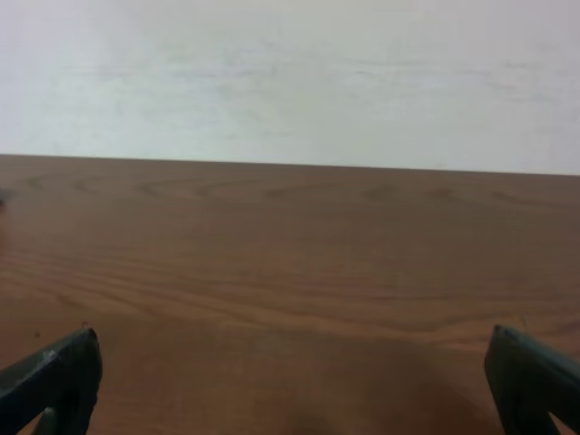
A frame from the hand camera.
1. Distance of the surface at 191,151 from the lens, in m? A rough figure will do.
Approx. 0.65 m.
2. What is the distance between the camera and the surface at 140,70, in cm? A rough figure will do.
Approx. 60 cm.
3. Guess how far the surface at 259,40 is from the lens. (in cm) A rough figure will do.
Approx. 54 cm.
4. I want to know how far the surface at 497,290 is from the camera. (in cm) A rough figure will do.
Approx. 36 cm.
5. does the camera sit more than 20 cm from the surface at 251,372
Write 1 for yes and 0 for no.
1
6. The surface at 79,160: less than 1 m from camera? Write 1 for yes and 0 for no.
1
